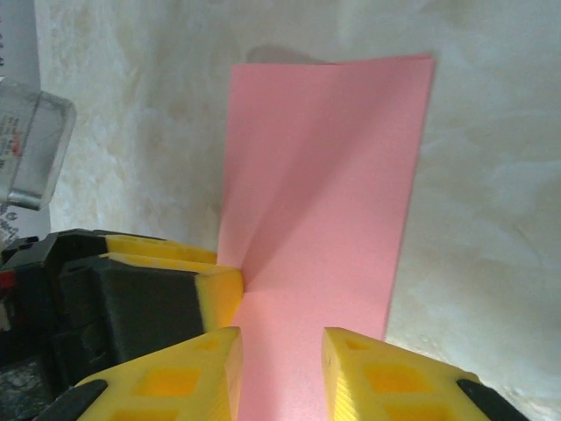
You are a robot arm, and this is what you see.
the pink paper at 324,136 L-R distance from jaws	1.8 cm to the right.
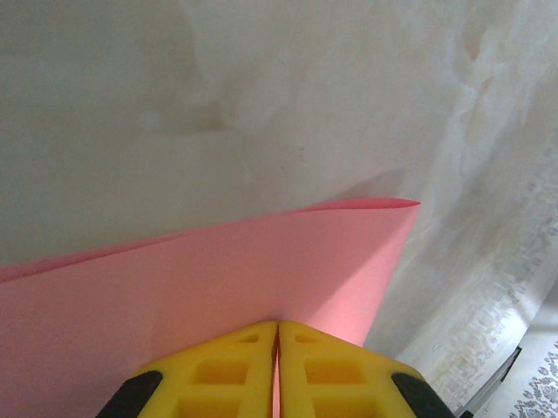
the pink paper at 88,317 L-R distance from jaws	3.1 cm to the left.
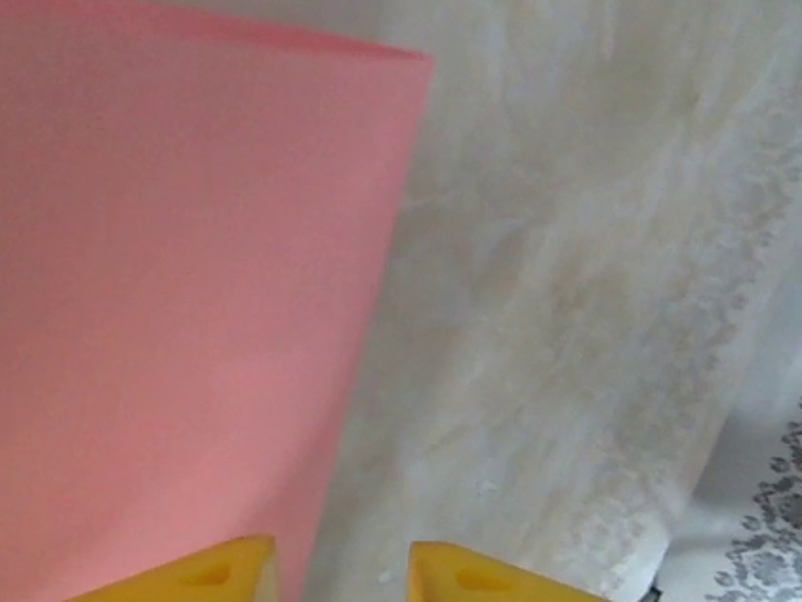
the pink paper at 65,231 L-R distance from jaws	3.6 cm to the left.
